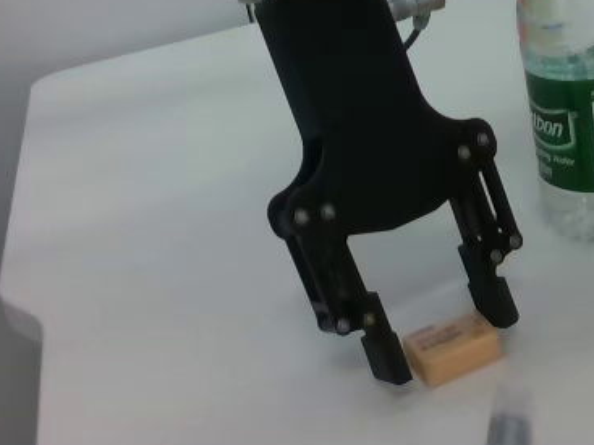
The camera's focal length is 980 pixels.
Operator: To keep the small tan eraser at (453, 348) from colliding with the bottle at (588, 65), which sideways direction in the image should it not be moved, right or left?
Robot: Right.
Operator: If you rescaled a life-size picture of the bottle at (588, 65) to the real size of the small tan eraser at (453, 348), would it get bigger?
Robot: No.
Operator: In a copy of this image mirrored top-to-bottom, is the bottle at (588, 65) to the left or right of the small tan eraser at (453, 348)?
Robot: Right.
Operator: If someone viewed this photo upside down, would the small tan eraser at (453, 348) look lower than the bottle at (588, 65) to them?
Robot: No.
